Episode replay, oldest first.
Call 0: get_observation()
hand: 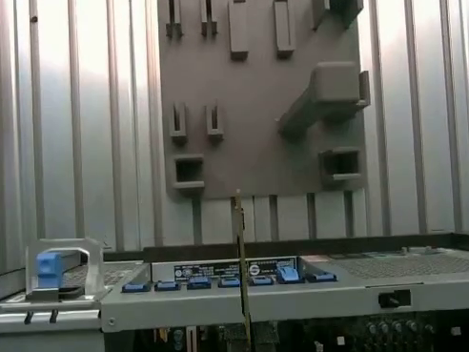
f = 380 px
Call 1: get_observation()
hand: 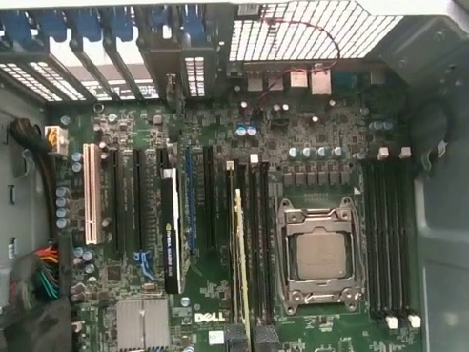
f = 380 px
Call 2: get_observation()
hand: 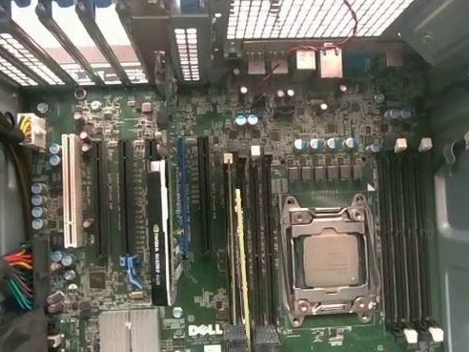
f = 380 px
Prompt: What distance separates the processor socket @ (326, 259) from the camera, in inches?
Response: 11.5

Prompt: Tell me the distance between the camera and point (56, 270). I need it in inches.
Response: 11.2

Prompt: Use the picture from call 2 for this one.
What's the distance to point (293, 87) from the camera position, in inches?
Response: 12.3

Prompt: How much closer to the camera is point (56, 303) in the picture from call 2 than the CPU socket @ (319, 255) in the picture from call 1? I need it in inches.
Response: 2.2

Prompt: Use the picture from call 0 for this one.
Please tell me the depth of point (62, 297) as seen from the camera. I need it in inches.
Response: 8.7

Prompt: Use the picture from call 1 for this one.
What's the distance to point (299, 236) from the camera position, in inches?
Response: 13.0

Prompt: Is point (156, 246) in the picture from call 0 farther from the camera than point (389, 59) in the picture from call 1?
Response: Yes

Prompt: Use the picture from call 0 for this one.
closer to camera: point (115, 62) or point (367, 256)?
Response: point (367, 256)

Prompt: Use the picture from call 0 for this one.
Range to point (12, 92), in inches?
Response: 15.1

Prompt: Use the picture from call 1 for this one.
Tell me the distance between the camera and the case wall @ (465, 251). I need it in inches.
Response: 11.1

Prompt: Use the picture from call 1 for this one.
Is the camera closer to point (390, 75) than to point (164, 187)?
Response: No

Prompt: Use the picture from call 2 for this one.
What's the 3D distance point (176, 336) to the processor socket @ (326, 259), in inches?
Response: 5.2

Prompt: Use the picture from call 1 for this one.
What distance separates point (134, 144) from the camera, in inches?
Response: 13.3

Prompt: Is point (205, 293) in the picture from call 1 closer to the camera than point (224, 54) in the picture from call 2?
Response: No

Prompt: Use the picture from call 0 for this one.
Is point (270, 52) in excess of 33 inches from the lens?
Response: No

